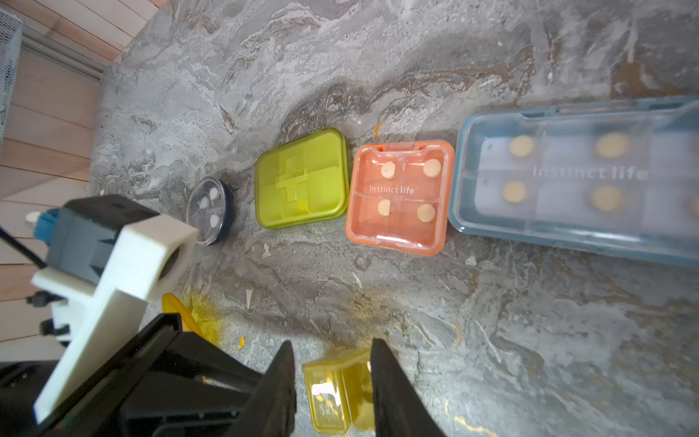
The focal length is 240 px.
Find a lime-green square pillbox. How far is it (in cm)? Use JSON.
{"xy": [302, 179], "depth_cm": 20.7}
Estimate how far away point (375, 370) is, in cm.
8.2
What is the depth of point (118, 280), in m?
0.104
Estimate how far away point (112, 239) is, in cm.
10.4
